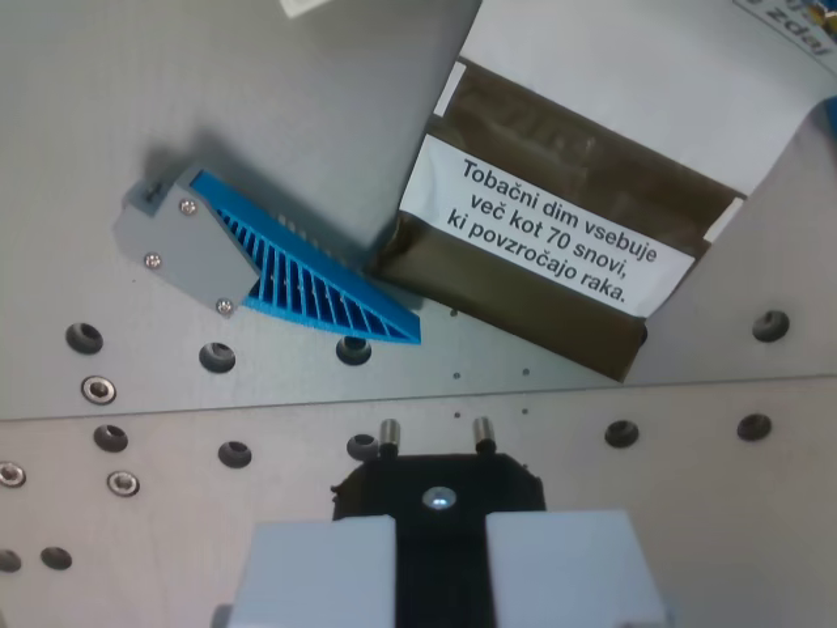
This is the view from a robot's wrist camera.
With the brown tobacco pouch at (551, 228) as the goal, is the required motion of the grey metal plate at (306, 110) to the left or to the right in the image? right
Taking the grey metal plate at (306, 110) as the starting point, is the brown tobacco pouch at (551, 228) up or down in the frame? down
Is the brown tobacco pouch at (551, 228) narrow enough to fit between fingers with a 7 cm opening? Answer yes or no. no
